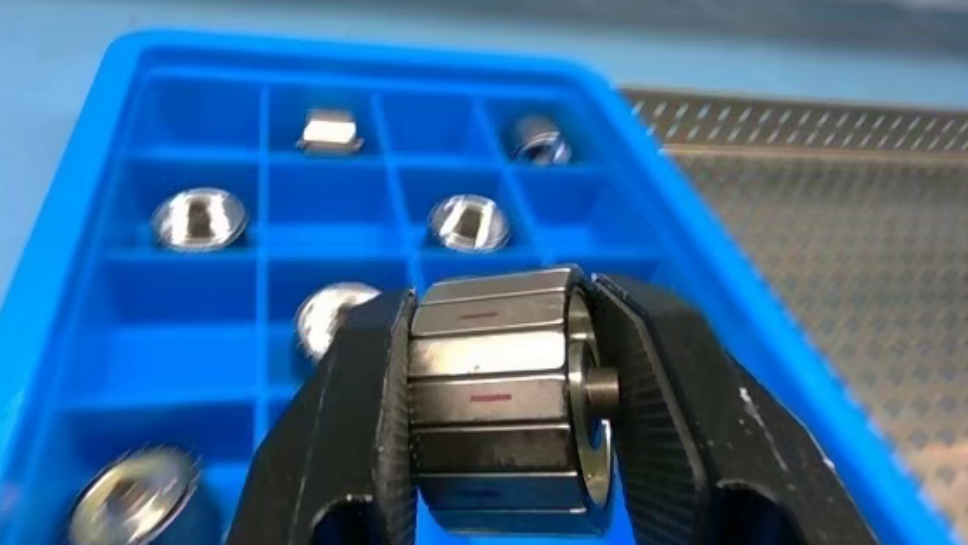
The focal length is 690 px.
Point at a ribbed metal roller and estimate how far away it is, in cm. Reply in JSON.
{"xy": [514, 397], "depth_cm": 8.0}
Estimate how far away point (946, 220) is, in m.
0.46
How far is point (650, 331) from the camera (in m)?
0.08
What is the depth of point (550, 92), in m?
0.33
